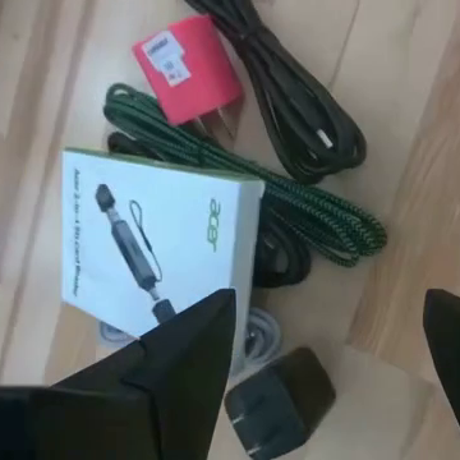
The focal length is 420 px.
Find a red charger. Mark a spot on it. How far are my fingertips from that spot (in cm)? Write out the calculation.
Where the fingertips would meet: at (331, 303), depth ~ 10.9 cm
Red charger: at (188, 70), depth ~ 18.3 cm
Ahead = object depth - fingertip depth = 18.3 - 10.9 = 7.4 cm
Right of the fingertips ~ -5.6 cm
Down from the fingertips ~ -9.0 cm
Straight-line distance = sqrt(ahead**2 + right**2 + down**2) = sqrt(7.4**2 + (-5.6)**2 + (-9.0)**2) = 12.9 cm
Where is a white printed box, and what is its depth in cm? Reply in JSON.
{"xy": [162, 242], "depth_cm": 18.0}
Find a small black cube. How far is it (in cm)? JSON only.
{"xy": [280, 399], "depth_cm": 16.6}
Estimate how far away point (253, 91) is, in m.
0.212
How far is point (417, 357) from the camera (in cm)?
18.4
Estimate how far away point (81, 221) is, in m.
0.211
